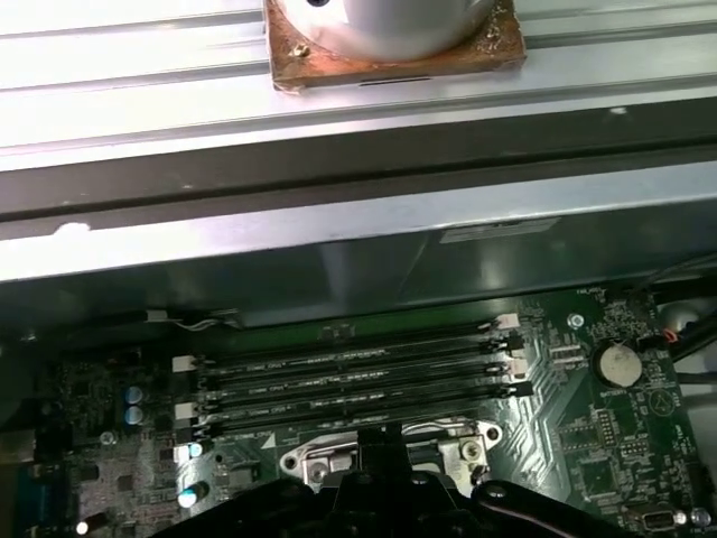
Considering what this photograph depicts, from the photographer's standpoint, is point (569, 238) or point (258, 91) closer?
point (569, 238)

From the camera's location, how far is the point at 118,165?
72 mm

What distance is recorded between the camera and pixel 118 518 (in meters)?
0.19

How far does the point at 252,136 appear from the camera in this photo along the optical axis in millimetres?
265

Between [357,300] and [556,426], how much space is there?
11.4 cm

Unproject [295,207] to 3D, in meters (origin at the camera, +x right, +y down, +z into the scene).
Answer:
(-0.010, -0.011, 0.073)

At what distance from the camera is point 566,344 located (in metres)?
0.22

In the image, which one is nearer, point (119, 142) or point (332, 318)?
point (332, 318)

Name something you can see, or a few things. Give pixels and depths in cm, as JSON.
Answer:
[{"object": "case wall", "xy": [337, 224], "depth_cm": 7.2}]

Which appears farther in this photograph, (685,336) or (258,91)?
(258,91)

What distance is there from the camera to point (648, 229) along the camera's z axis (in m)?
0.14

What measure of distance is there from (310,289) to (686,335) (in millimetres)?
201

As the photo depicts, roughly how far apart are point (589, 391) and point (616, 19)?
0.794 ft

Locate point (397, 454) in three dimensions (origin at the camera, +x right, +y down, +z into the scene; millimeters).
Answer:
(11, 50, 122)

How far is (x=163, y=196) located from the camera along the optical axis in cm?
7.2

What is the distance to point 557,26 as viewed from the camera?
0.29 m

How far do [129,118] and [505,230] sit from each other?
0.808 ft

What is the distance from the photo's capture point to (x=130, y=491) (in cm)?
19.8
